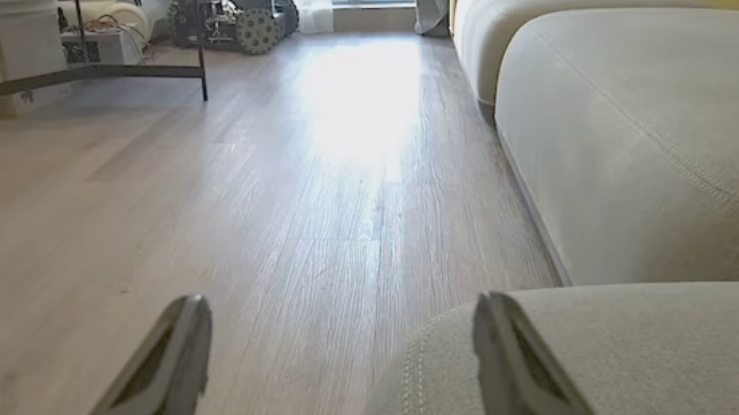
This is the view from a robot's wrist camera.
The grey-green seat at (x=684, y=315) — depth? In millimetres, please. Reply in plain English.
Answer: Roughly 350 mm.
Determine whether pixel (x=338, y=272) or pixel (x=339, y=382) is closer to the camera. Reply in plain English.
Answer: Pixel (x=339, y=382).
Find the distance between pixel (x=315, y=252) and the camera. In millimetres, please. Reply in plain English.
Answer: Somewhere near 1214 mm.
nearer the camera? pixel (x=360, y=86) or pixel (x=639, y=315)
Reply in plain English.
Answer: Pixel (x=639, y=315) sits closer.
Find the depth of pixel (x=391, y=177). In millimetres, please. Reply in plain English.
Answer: Estimated at 1550 mm.
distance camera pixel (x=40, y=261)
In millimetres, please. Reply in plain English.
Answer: It's about 1202 mm away.
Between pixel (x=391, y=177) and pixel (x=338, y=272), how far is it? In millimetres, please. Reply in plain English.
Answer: Looks like 457 mm.
